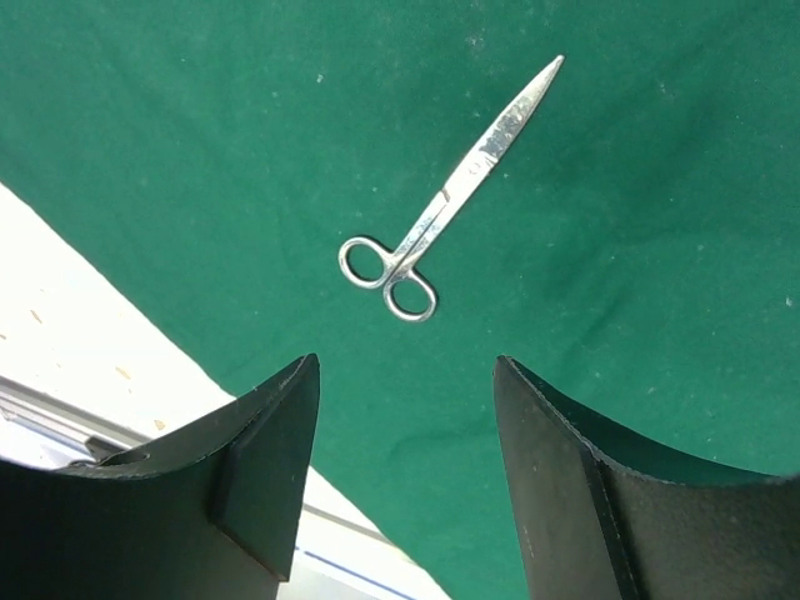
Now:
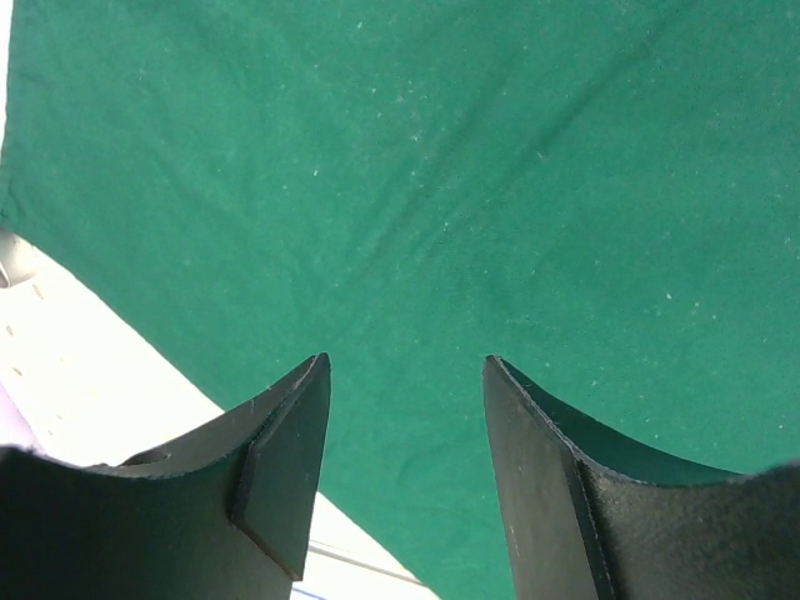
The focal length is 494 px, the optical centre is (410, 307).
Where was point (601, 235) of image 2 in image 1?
[723, 215]
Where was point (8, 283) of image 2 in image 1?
out of view
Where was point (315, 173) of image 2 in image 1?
[319, 78]
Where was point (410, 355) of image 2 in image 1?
[424, 330]
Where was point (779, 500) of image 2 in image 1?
on the gripper
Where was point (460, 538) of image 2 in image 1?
[453, 520]
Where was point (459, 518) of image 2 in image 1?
[455, 502]
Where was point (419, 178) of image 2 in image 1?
[471, 102]
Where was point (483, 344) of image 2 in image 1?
[521, 330]
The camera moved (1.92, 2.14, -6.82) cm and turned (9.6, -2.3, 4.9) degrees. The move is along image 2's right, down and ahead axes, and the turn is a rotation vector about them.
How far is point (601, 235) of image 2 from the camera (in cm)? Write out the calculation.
Same point in image 1: (723, 215)
Lens distortion: small
Without the rotation = (723, 215) rotated by (-9.6, 2.3, -4.9) degrees = (739, 270)
Shift in x = 739 - 601 = 138 px
Pixels from centre = 739 - 410 = 329 px
Depth = (focal length · move right - pixels from centre · move ahead) / shift = (494 · 1.92 - 329 · (-6.82)) / 138 = (948.48 - (-2243.78)) / 138 = 3192.26 / 138 = 23.1 cm
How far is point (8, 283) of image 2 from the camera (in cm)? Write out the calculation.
Same point in image 1: out of view, so can't triangulate
Estimated depth ≈ 43.9 cm
